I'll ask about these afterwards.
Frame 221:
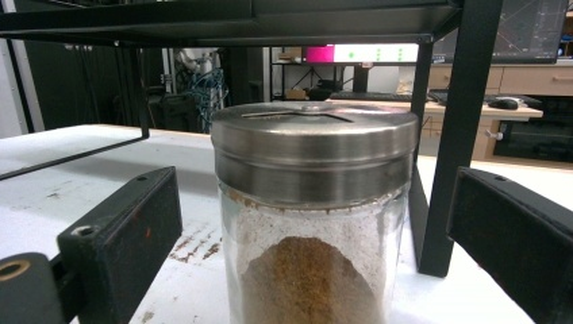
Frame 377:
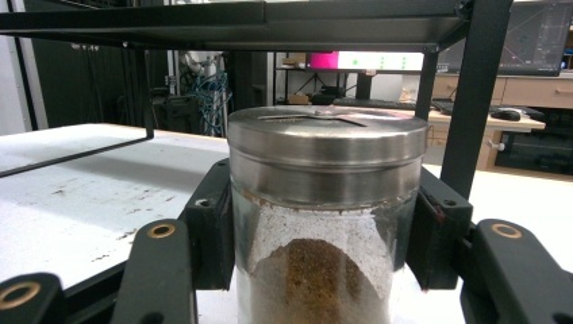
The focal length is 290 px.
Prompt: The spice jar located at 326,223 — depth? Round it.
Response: ~6 cm

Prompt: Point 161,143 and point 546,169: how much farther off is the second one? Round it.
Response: ~161 cm

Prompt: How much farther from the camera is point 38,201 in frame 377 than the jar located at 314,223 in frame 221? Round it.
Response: 18 cm

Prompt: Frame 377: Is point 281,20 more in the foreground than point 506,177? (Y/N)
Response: Y

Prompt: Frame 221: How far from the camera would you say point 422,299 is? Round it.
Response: ~15 cm

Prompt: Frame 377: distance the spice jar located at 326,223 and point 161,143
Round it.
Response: ~45 cm

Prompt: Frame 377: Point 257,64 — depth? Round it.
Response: ~240 cm

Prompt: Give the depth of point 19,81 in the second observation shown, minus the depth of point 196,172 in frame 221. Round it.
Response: 120 cm

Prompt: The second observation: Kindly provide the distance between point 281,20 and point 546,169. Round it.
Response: ~265 cm

